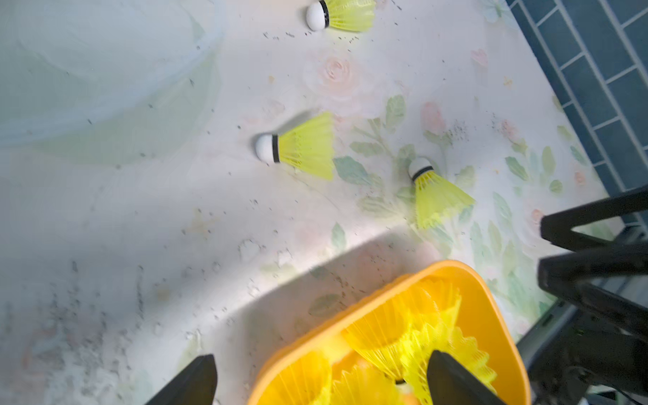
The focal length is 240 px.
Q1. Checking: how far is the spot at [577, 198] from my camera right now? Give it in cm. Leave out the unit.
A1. 43.0

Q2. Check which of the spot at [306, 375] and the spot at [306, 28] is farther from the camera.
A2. spot at [306, 28]

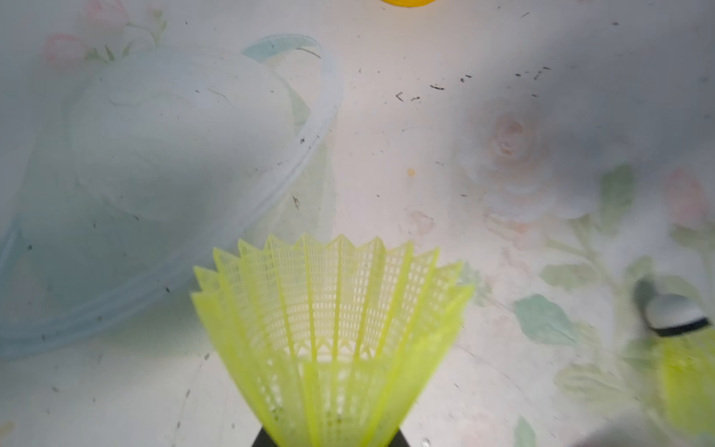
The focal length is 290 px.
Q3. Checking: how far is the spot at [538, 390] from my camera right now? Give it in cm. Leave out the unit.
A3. 20.1

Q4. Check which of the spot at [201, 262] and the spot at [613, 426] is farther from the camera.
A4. spot at [613, 426]

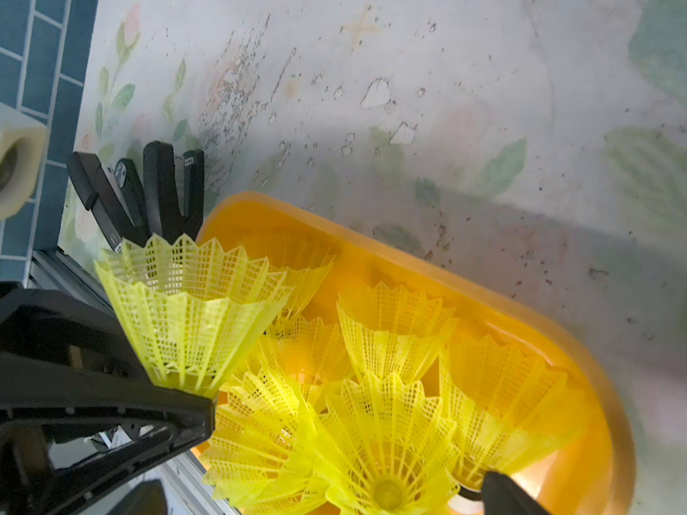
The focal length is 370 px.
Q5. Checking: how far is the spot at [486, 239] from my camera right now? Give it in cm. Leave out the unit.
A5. 21.4

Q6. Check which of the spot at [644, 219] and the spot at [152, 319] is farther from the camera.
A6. spot at [644, 219]

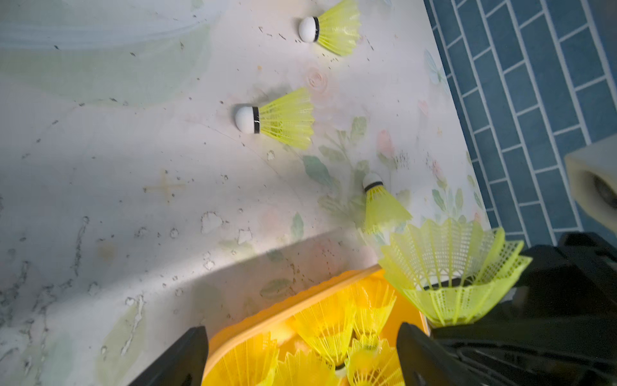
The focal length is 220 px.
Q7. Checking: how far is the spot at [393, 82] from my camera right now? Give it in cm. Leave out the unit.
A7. 41.3

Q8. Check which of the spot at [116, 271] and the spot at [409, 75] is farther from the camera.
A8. spot at [409, 75]

